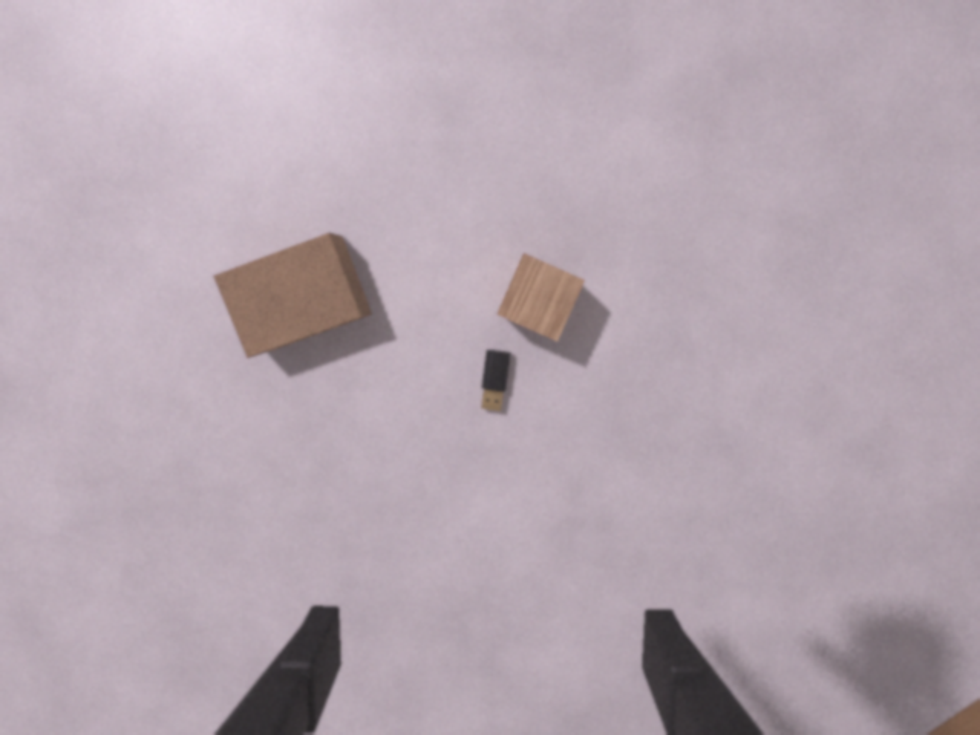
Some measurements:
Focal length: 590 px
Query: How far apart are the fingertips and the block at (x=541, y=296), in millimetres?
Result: Roughly 230 millimetres
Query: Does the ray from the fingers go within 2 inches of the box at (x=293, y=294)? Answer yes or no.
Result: No
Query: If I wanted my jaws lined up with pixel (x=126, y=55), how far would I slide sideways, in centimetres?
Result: Left: 21 centimetres
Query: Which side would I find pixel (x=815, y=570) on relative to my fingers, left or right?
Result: Right
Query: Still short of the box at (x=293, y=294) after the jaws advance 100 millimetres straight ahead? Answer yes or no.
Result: Yes
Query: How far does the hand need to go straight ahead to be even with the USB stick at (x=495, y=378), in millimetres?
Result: Roughly 248 millimetres
